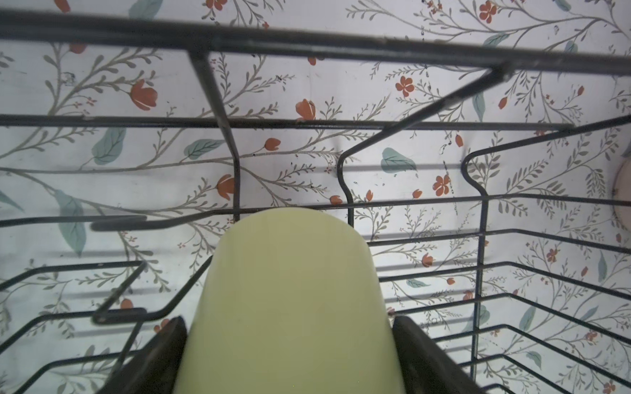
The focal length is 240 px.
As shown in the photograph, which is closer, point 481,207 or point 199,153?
point 199,153

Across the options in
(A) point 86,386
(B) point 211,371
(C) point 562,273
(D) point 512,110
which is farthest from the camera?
(C) point 562,273

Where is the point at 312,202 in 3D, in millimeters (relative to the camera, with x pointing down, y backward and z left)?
(4, -172, 3)

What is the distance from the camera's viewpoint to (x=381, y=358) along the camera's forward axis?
8.0cm

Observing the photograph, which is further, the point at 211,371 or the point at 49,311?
the point at 49,311

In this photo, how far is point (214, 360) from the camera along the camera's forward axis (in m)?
0.068

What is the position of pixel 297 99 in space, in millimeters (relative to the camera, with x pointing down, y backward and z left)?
(-62, -161, 13)

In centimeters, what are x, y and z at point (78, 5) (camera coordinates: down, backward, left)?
(-10.3, -12.5, 13.5)

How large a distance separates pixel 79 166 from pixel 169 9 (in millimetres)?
104

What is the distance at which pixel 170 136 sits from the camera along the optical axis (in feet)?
0.474

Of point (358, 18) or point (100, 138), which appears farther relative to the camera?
point (358, 18)

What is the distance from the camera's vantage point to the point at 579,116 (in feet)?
0.721

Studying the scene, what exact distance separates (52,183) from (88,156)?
0.085ft

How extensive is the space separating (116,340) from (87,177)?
0.103 metres

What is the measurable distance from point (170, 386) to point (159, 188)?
107 mm

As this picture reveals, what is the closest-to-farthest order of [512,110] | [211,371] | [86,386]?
1. [211,371]
2. [86,386]
3. [512,110]

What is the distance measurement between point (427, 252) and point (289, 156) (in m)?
0.132

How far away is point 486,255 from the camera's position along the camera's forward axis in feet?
0.703

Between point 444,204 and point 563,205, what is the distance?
0.118 m

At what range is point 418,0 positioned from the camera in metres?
0.174

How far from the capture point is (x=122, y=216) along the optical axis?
0.143 m

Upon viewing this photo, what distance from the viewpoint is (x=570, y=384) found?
257 mm

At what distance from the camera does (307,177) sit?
0.169 metres
